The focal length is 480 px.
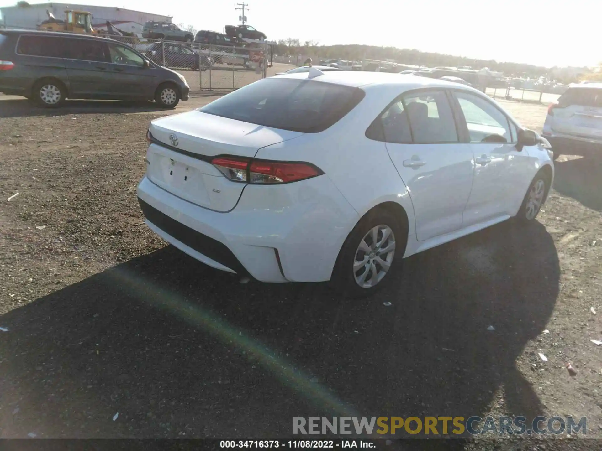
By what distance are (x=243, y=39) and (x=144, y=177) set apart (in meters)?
39.5

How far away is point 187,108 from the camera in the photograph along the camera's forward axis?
13836 mm

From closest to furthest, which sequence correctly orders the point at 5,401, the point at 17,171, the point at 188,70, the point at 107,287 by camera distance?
1. the point at 5,401
2. the point at 107,287
3. the point at 17,171
4. the point at 188,70

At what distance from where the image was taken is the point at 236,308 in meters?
3.54

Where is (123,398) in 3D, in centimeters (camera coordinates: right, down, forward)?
(-96, 93, 257)

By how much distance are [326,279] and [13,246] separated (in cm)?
281

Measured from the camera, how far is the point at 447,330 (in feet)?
11.3

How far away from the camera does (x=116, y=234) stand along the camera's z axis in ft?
15.1

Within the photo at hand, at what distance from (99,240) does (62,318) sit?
1.37 meters

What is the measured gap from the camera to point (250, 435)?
2.41 meters

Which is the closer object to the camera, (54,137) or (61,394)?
(61,394)

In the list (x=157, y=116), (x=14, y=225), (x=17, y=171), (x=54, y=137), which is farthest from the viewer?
(x=157, y=116)

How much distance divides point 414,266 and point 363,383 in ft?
6.10

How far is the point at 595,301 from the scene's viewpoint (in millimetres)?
4078

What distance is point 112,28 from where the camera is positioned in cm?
3102

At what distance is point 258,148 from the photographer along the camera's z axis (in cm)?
294

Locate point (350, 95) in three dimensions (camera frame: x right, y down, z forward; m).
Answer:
(0.37, -0.97, 3.58)

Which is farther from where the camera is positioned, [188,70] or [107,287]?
[188,70]

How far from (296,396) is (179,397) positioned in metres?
0.64

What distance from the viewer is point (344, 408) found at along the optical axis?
263 centimetres

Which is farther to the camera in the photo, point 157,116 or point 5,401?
point 157,116

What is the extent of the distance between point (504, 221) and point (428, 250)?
5.00 feet

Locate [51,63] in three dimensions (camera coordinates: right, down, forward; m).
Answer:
(-6.00, -3.89, 11.51)
